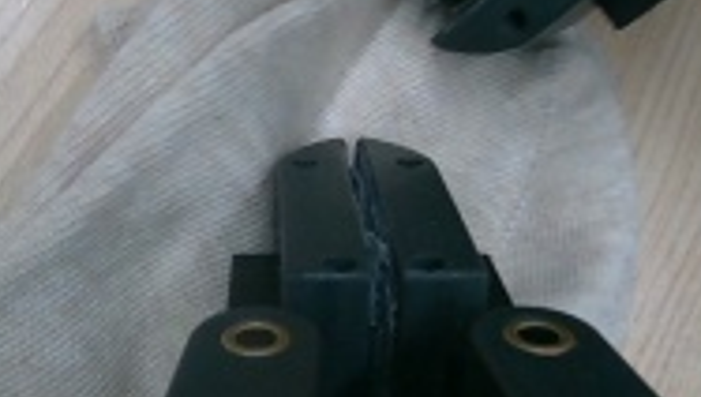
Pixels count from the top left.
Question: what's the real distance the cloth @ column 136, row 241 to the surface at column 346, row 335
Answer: 32 millimeters.

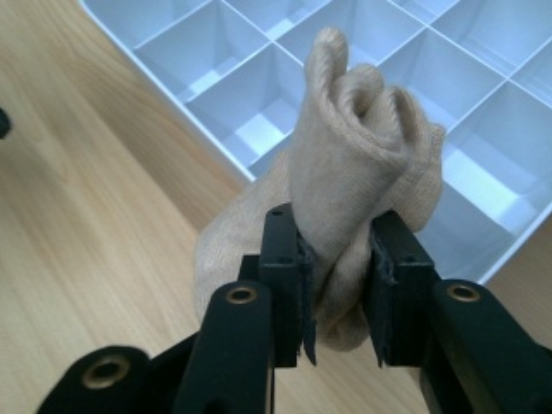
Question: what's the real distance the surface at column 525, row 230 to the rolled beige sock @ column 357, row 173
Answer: 128 millimeters.

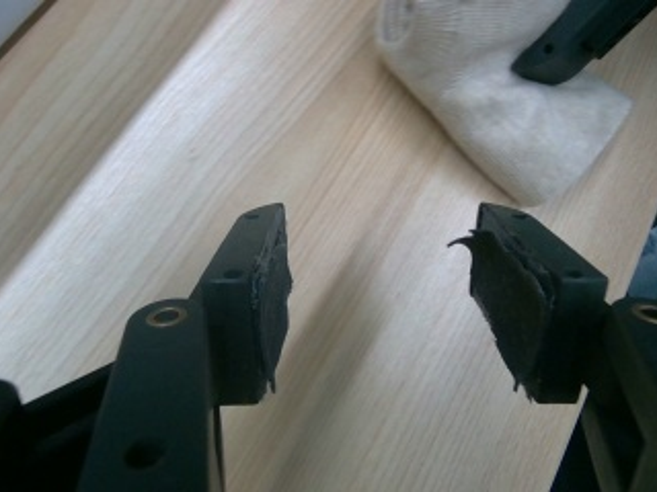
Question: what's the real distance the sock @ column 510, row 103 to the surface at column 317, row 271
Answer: 86 millimeters.

